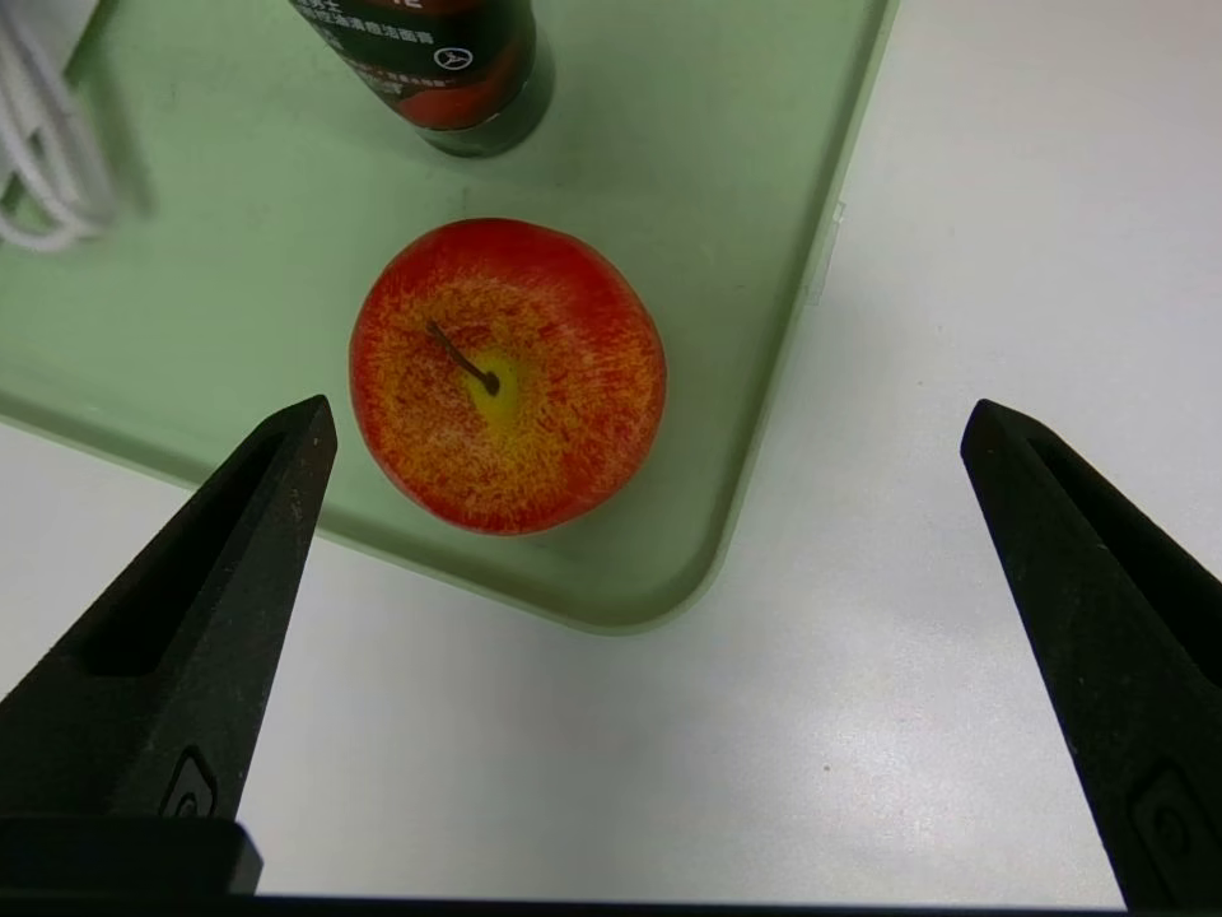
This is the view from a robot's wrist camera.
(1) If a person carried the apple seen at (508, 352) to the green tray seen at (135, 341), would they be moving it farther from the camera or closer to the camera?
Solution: farther
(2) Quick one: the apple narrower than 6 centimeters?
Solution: no
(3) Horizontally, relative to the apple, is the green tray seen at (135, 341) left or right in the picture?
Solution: left
